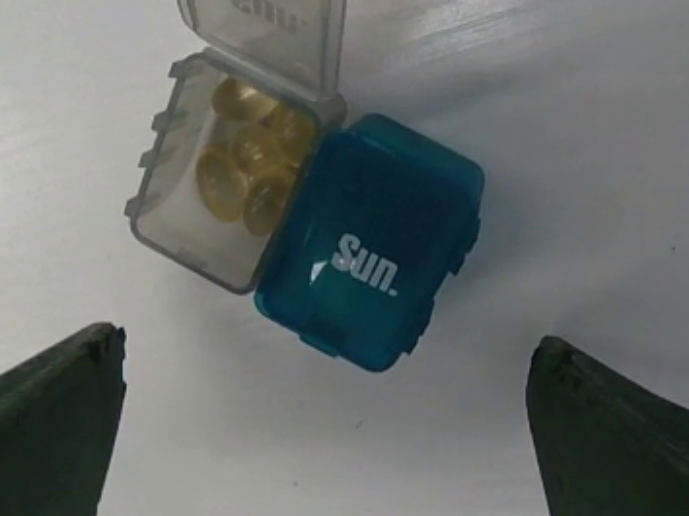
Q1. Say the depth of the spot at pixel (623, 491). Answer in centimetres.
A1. approx. 9.8 cm

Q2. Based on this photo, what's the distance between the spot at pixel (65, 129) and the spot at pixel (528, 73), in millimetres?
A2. approx. 95 mm

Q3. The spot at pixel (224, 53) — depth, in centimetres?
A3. approx. 12.5 cm

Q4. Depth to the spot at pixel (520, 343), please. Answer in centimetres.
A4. approx. 15.3 cm

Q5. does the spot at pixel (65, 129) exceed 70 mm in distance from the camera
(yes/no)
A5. yes

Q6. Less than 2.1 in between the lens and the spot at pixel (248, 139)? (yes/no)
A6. no

